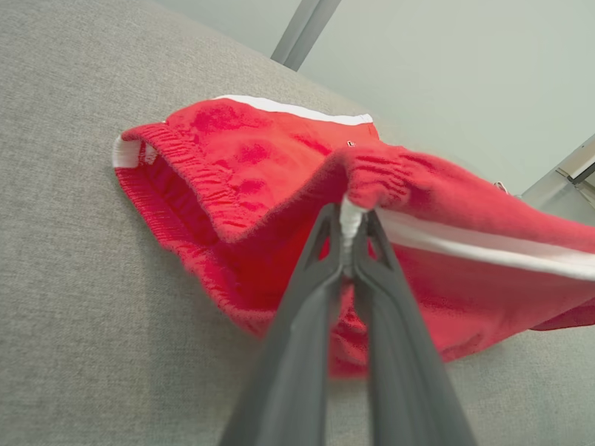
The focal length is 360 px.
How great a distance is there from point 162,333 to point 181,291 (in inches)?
0.87

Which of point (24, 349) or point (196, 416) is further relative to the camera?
point (196, 416)

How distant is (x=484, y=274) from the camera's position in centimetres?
13.3

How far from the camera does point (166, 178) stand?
20.7cm

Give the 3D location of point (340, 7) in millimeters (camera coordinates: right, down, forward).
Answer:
(89, -449, 707)

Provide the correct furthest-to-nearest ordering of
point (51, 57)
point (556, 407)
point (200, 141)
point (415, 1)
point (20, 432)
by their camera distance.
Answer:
point (415, 1), point (556, 407), point (51, 57), point (200, 141), point (20, 432)

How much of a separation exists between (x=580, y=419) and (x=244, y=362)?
0.361 metres

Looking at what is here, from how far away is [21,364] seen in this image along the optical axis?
5.84 inches

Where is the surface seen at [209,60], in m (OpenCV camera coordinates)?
(-0.084, -0.158, 0.347)

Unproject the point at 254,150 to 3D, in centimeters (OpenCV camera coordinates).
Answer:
(-2.7, -4.8, 23.6)

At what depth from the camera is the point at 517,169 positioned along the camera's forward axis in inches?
46.06

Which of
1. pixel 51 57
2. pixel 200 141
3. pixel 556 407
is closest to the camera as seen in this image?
pixel 200 141

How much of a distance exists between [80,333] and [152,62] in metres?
0.219

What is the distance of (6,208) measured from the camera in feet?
0.562

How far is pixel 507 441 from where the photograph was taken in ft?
0.877

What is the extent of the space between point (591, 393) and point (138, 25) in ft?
1.934

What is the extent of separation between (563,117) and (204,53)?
115.2 cm

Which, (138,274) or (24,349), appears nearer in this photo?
(24,349)

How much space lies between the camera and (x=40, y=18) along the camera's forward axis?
0.256m

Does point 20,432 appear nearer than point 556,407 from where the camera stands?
Yes

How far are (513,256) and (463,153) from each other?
42.26 inches

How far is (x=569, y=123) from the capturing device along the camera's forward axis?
1.040 meters

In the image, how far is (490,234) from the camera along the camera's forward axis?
11.4cm
